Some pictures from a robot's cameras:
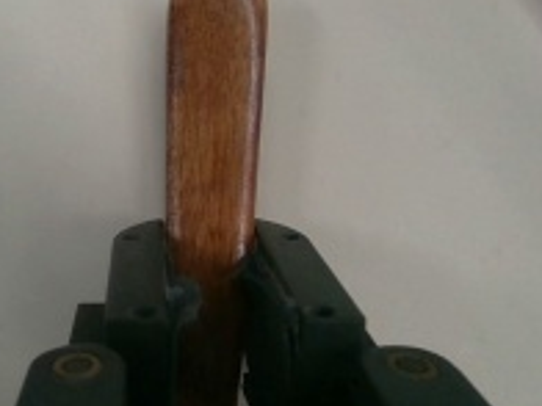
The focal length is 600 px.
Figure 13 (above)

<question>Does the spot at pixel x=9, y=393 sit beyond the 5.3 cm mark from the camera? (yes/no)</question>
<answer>yes</answer>
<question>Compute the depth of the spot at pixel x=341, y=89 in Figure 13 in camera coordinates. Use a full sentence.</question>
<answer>Relative to the camera, the spot at pixel x=341, y=89 in Figure 13 sits at a depth of 11.8 cm.</answer>
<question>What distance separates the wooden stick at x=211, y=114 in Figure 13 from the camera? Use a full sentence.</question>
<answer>By my estimate, the wooden stick at x=211, y=114 in Figure 13 is 8.7 cm from the camera.</answer>
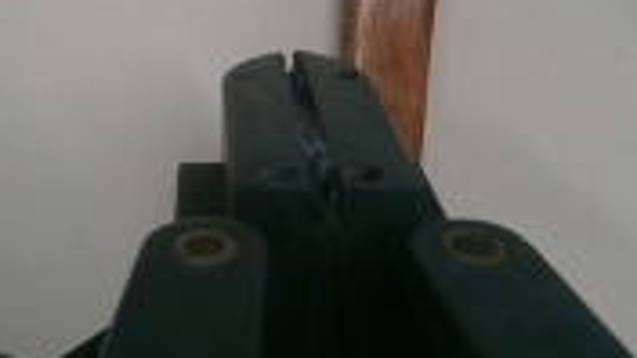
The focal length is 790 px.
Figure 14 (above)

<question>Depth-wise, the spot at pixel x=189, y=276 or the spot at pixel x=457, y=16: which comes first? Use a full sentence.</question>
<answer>Of the two, the spot at pixel x=189, y=276 and the spot at pixel x=457, y=16, the one nearest the camera is the spot at pixel x=189, y=276.</answer>
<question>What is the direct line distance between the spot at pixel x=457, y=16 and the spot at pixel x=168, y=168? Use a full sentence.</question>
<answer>The Euclidean distance from the spot at pixel x=457, y=16 to the spot at pixel x=168, y=168 measures 5.9 cm.</answer>
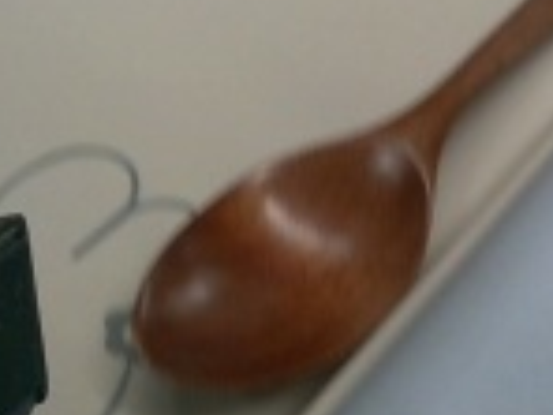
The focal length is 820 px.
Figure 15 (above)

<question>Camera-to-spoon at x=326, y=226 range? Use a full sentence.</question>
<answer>The camera is separated from the spoon at x=326, y=226 by 15.5 cm.</answer>
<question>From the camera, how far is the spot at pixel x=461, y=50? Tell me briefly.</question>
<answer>The spot at pixel x=461, y=50 sits 19.9 cm from the camera.</answer>
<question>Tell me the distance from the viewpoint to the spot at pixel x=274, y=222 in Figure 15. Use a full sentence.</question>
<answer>Relative to the camera, the spot at pixel x=274, y=222 in Figure 15 sits at a depth of 15.5 cm.</answer>
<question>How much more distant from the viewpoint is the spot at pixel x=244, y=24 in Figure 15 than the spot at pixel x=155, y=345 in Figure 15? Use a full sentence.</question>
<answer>Relative to the camera, the spot at pixel x=244, y=24 in Figure 15 is deeper than the spot at pixel x=155, y=345 in Figure 15 by 6.1 cm.</answer>
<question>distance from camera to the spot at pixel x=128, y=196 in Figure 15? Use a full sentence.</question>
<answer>By my estimate, the spot at pixel x=128, y=196 in Figure 15 is 17.8 cm from the camera.</answer>
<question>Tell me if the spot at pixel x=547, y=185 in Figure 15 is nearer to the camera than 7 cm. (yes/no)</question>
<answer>no</answer>
